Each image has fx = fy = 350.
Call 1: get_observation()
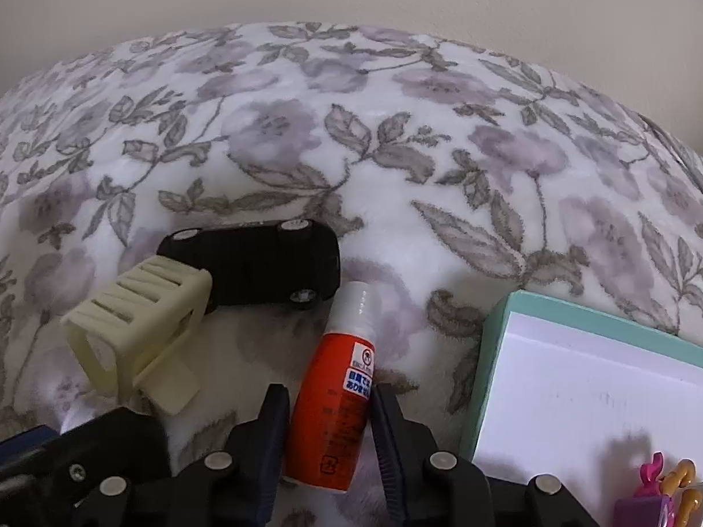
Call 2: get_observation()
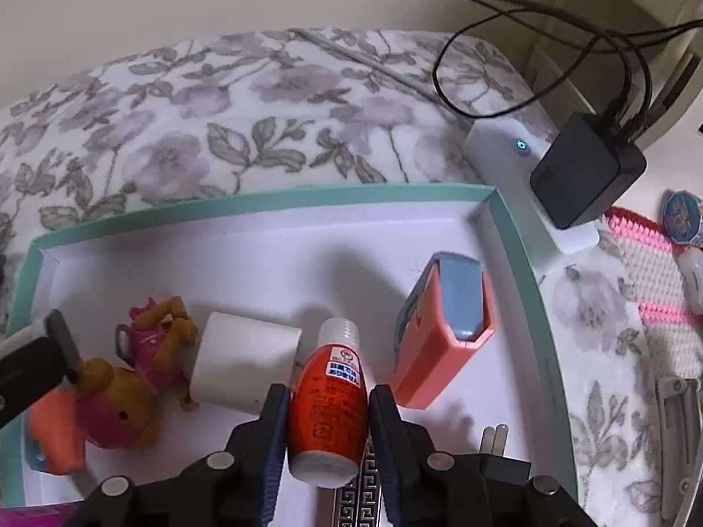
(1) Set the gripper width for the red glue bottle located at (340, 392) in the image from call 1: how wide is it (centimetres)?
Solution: 2.3 cm
